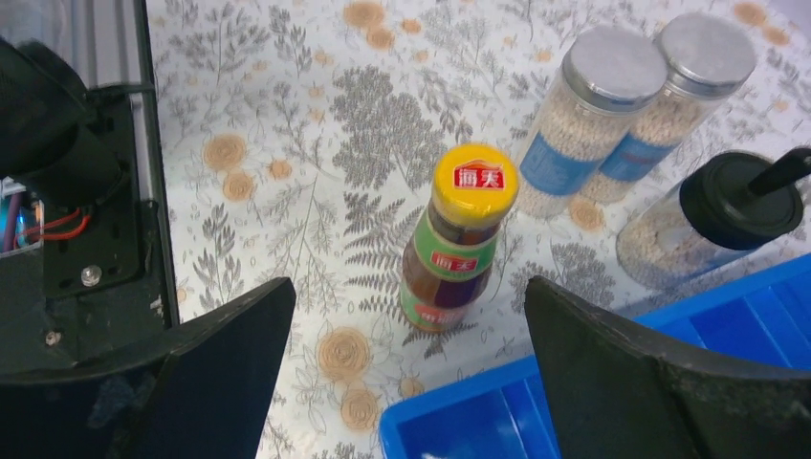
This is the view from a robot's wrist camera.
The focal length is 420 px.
- the black cap near 741,219 lateral offset from jaws: 0.202m right
- fingertip-to-green label near 454,262 distance: 0.047m
- the blue tray near 480,418 lateral offset from jaws: 0.051m right
